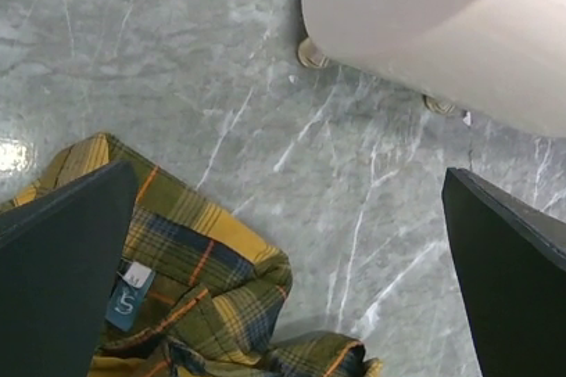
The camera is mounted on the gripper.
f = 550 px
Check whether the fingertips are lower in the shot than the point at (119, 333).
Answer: no
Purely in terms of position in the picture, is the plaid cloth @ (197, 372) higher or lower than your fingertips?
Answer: lower
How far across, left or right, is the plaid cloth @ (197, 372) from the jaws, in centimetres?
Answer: 4.5 cm left
